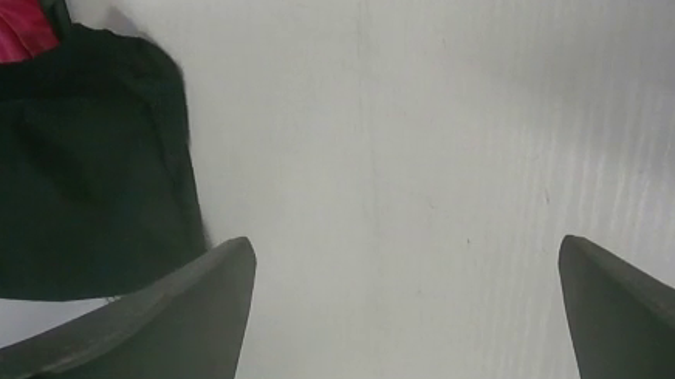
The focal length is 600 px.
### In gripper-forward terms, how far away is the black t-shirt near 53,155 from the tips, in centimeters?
19.9 cm from the fingertips.

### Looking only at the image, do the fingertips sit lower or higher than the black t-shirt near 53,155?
The fingertips are lower in the image.

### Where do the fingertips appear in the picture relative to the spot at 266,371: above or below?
The fingertips appear above the spot at 266,371 in the picture.

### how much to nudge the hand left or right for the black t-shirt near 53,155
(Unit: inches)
I'd say 10.3 in to the left.

